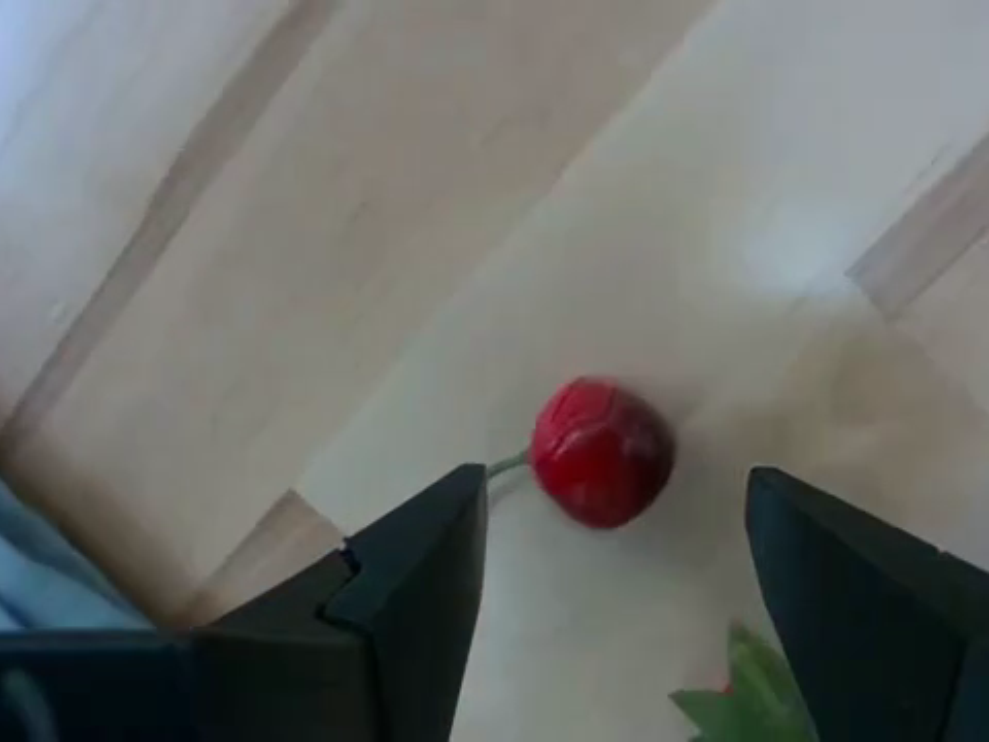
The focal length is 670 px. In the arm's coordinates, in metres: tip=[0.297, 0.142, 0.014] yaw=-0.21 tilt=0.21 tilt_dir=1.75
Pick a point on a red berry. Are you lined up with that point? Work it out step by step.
Red berry: at (598, 452)
Spot straight below the gripper: (619, 493)
Offset right in the image ≈ -0.003 m
Offset up in the image ≈ 0.010 m
Image right, in the arm's axes = (cos(yaw), sin(yaw)) = (cos(-0.21), sin(-0.21)) = (0.978, -0.208)
Image up, in the arm's axes = (-sin(yaw), cos(yaw)) = (0.208, 0.978)
Move = offset right × image right + offset up × image up = -0.003 × (0.978, -0.208) + 0.010 × (0.208, 0.978) = (-0.001, 0.010) m
Goal = tip + move = (0.297, 0.142) + (-0.001, 0.010) = (0.296, 0.152) m
Length of the move = √((-0.001)² + 0.010²) = 0.010 m
Lined up (within 0.02 m)? 0.010 < 0.02, so yes
